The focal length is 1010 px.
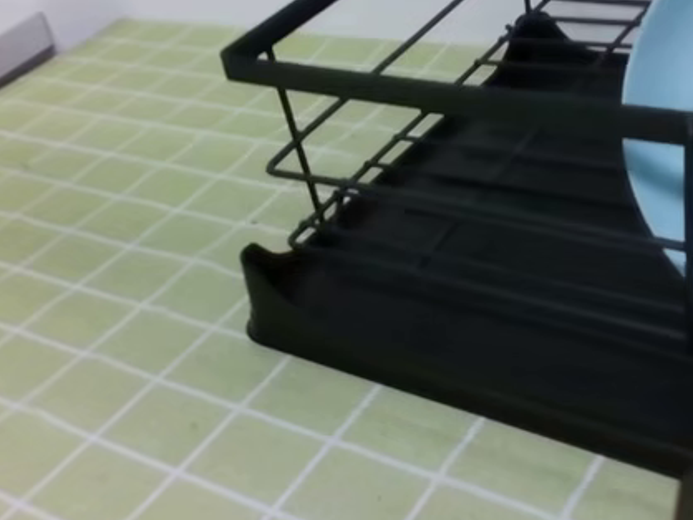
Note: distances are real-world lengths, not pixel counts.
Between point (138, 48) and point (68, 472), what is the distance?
506mm

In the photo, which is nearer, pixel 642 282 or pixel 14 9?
pixel 642 282

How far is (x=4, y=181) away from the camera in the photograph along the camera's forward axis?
0.723 meters

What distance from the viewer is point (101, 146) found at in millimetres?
740

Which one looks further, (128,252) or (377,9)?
(377,9)

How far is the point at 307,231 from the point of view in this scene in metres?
0.580

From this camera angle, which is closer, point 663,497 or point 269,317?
point 663,497

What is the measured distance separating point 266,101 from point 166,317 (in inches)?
9.96

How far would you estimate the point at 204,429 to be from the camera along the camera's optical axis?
46.1 centimetres

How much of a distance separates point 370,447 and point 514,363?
0.076 metres

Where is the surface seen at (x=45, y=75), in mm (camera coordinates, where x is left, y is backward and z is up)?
(254, -857, 156)

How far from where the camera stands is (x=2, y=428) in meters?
0.486

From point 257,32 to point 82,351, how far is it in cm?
18.8

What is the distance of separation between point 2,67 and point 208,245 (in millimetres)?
555

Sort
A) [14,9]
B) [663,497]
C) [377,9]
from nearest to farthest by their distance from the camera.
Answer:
[663,497]
[377,9]
[14,9]

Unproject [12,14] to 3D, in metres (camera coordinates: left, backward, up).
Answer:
(0.352, -1.070, 0.259)

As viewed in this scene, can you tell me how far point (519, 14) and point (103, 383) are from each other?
0.426 metres

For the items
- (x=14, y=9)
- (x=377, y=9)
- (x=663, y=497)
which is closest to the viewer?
(x=663, y=497)

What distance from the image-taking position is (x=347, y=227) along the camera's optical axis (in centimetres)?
56.7

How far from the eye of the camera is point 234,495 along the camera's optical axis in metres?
0.426

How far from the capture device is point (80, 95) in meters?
0.822

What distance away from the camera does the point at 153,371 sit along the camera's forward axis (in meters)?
0.503

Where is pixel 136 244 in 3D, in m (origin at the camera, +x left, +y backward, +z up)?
(0.127, -0.609, 0.010)
